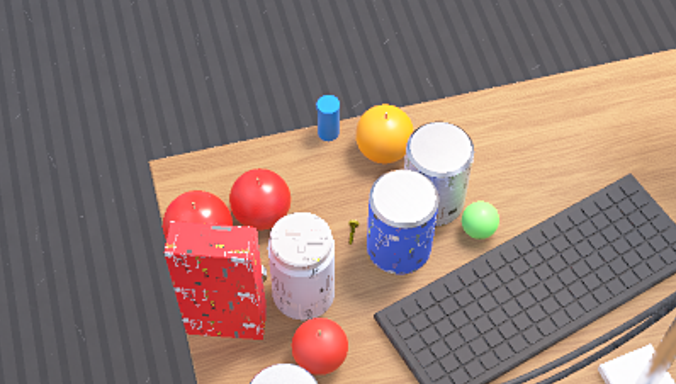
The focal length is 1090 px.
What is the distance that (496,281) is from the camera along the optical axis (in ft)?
3.95

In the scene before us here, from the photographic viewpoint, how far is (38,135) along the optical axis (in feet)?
7.13

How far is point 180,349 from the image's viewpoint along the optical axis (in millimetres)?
1921

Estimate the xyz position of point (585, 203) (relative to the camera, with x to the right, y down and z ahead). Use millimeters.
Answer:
(287, 13, 1262)

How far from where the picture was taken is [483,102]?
53.47 inches

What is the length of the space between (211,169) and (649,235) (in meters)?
0.52

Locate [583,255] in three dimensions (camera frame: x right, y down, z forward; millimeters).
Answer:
(276, 72, 1221)

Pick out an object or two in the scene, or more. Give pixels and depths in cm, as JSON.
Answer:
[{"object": "keyboard", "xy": [535, 289], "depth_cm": 119.8}, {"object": "can", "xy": [442, 163], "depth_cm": 117.5}, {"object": "ball", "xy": [479, 220], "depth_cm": 122.0}]

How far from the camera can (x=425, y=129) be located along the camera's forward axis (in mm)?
1200

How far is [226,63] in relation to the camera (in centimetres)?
227.1

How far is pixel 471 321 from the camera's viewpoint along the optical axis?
1.18m

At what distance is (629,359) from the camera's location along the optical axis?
1.15 metres
